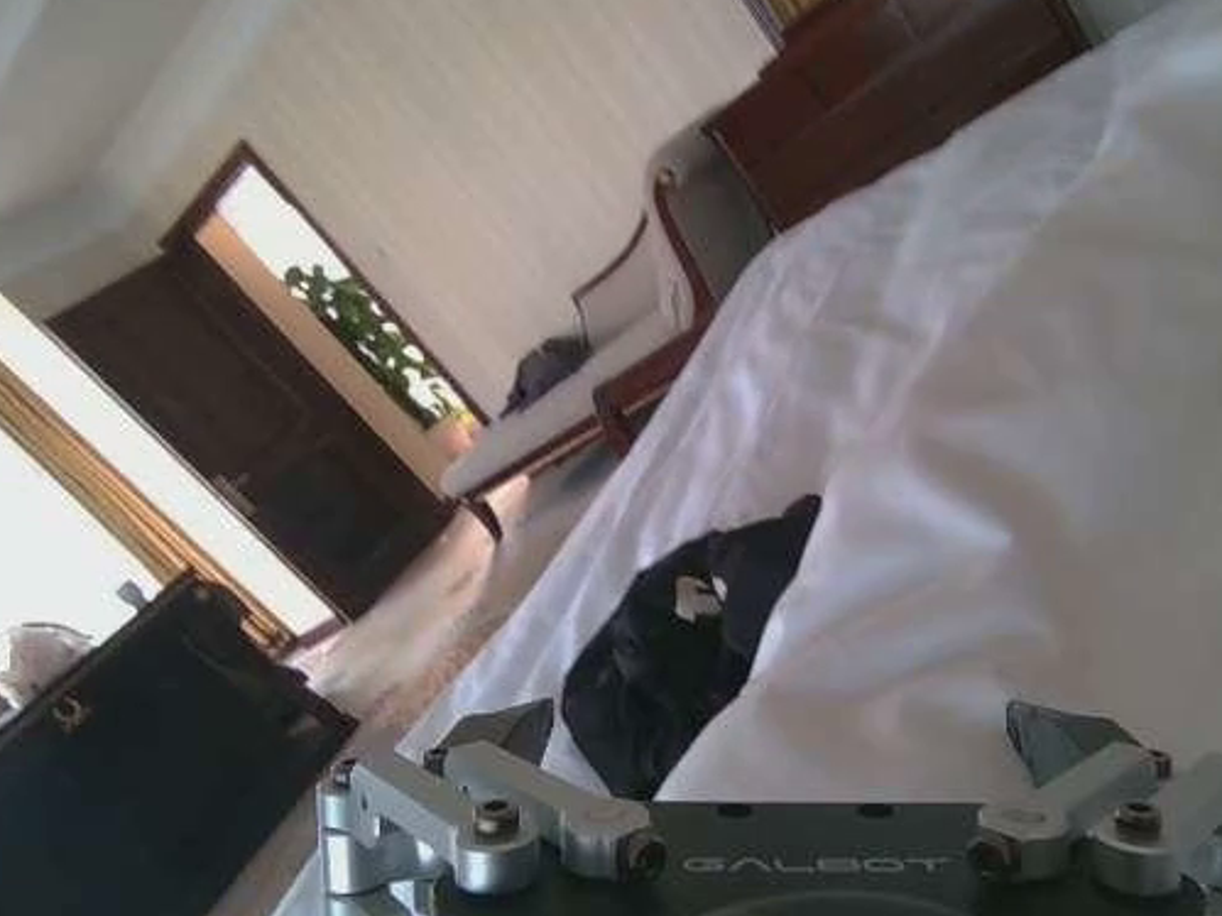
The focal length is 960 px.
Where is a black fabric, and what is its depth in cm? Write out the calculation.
Pixel: (667, 662)
Endpoints: (592, 764), (771, 519)
Span in pixels = √((771 − 592)² + (764 − 519)²) = 303 px
Physical span ≈ 20.7 cm
Distance = focal length × physical span / span in pixels = 960 × 20.7 / 303 = 65.6 cm
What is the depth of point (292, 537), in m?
4.885
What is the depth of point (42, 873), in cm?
271.2
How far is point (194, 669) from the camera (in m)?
3.230
